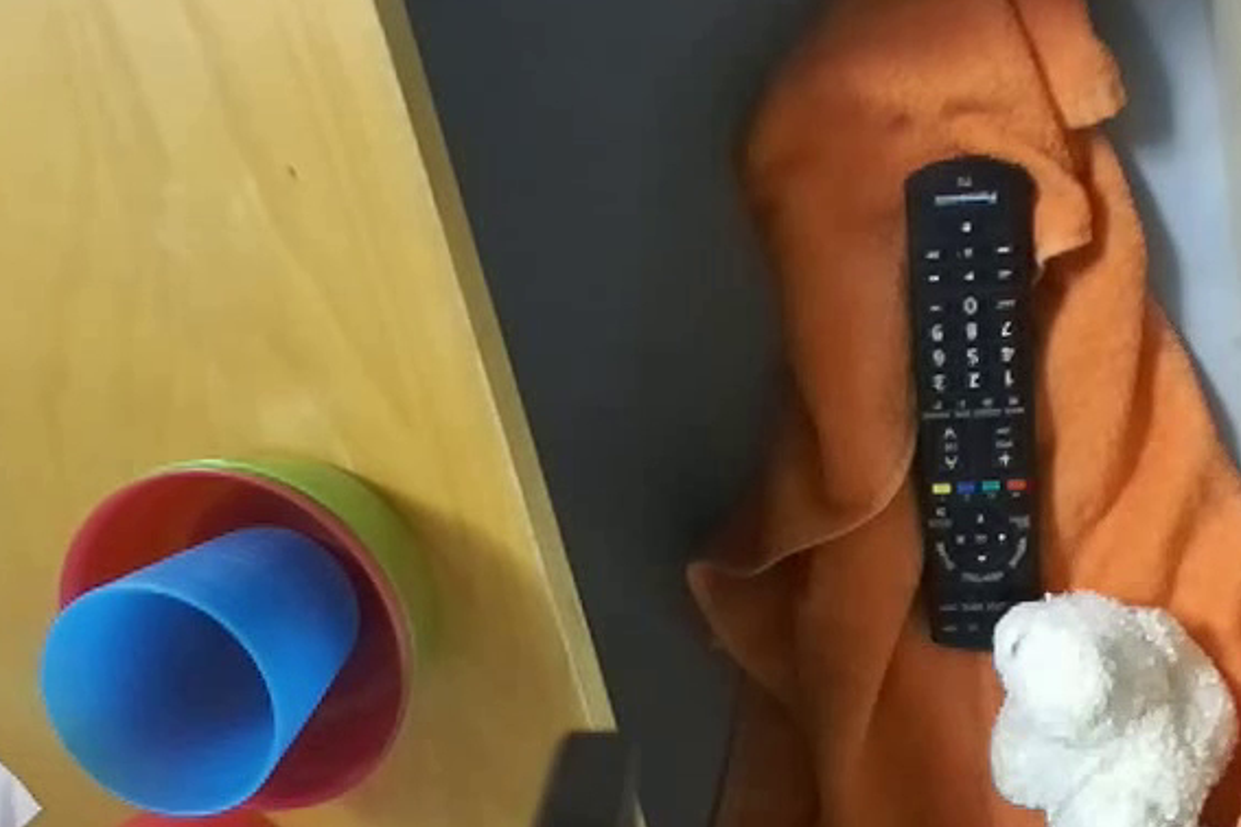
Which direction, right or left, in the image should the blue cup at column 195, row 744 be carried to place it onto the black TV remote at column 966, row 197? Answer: right
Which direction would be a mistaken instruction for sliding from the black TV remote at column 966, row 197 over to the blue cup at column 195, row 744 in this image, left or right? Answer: right
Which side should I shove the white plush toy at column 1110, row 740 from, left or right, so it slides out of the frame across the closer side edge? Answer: left
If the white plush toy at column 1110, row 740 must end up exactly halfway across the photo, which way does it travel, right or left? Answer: left
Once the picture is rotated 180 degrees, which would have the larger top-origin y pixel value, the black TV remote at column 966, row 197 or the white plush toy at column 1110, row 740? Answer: the black TV remote
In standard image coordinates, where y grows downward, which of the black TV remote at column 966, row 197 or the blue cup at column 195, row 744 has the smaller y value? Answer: the black TV remote
